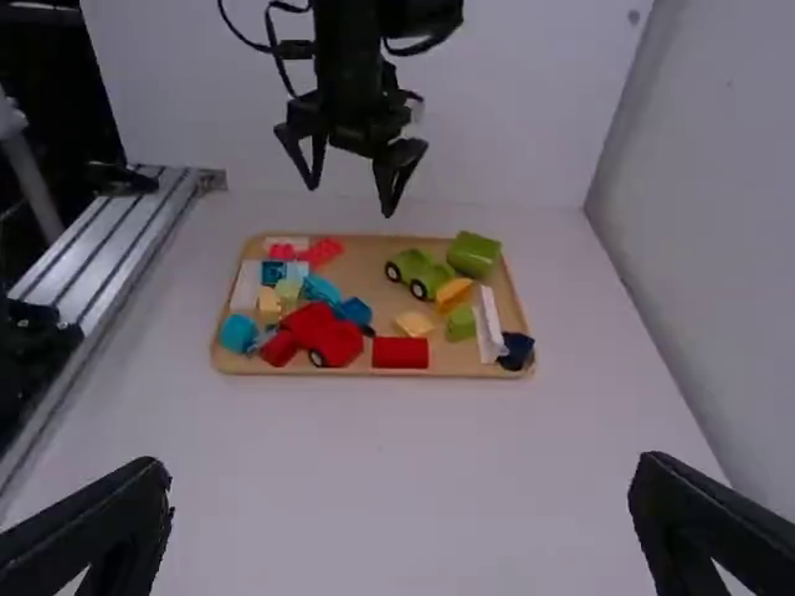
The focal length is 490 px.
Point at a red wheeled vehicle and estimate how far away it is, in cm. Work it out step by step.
Position in the image: (332, 340)
Opposite edges: (298, 309), (351, 360)
Span in pixels = sqrt((351 - 298)**2 + (360 - 309)**2) = 74 px
Actual span ~ 9.0 cm
Depth = focal length * actual span / span in pixels = 490 * 9.0 / 74 = 59.6 cm
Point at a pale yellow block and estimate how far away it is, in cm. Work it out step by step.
Position in the image: (413, 323)
Opposite edges: (401, 314), (427, 333)
Span in pixels = sqrt((427 - 401)**2 + (333 - 314)**2) = 32 px
Actual span ~ 4.1 cm
Depth = focal length * actual span / span in pixels = 490 * 4.1 / 32 = 62.8 cm
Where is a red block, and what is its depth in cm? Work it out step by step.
Position in the image: (393, 353)
Opposite edges: (373, 352), (429, 352)
Span in pixels = 429 - 373 = 56 px
Actual span ~ 6.4 cm
Depth = focal length * actual span / span in pixels = 490 * 6.4 / 56 = 56.0 cm
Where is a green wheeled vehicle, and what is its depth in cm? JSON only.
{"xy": [413, 267], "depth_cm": 66.3}
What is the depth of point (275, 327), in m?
0.578
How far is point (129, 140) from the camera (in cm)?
78.2
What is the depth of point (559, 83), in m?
0.731
